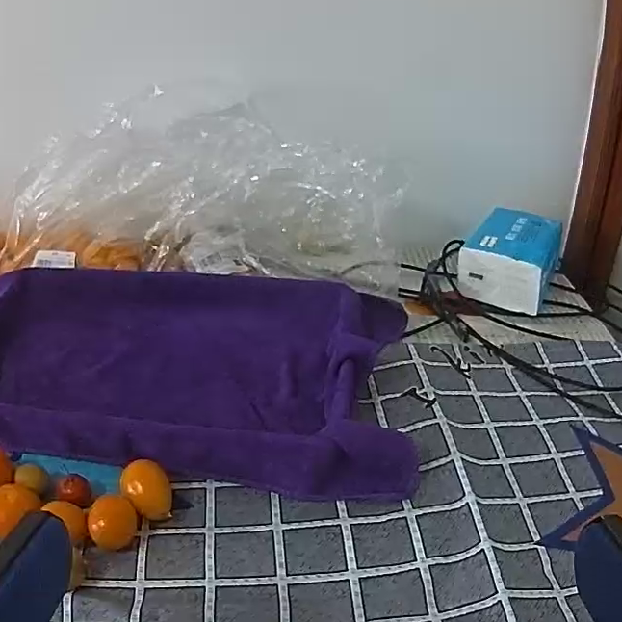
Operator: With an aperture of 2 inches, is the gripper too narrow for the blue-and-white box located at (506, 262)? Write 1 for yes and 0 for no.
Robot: 1
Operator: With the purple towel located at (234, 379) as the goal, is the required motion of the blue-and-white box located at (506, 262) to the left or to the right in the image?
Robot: left
